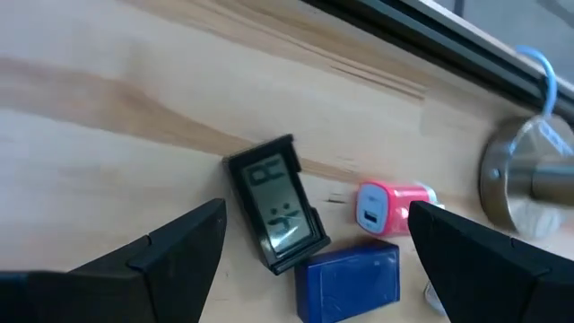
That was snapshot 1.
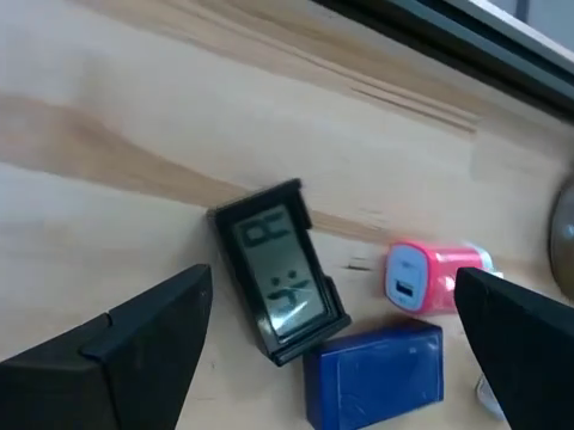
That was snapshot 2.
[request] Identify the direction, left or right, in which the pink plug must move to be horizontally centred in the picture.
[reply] Left
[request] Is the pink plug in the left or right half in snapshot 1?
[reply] Right
